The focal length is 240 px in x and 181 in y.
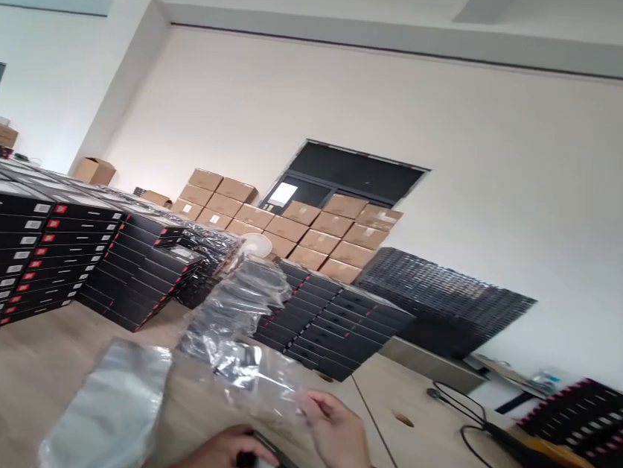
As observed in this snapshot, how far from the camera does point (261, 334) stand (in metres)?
0.769

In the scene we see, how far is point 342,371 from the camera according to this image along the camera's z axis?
808mm

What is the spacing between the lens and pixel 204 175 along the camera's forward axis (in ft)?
7.457

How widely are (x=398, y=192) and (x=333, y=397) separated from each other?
281.8 cm

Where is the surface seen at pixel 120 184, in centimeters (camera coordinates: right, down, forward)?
(-253.3, -98.6, 268.3)

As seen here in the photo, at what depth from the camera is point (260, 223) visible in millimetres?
2440

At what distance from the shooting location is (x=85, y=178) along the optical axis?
2338mm

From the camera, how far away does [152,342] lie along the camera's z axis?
439 millimetres

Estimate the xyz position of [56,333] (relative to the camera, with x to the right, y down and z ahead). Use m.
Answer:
(-0.471, 0.266, 0.301)

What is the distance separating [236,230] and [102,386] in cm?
217.8

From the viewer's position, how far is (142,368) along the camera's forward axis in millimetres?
359

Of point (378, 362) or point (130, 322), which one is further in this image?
point (378, 362)

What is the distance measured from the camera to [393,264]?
2818 millimetres

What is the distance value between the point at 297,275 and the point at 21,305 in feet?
2.258

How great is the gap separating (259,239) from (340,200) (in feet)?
2.704

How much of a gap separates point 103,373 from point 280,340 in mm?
559

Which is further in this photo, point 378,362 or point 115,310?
point 378,362

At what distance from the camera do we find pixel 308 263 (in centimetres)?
247.7

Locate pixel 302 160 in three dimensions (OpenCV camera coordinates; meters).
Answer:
(-0.112, -1.042, 2.848)

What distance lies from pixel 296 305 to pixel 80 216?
669mm
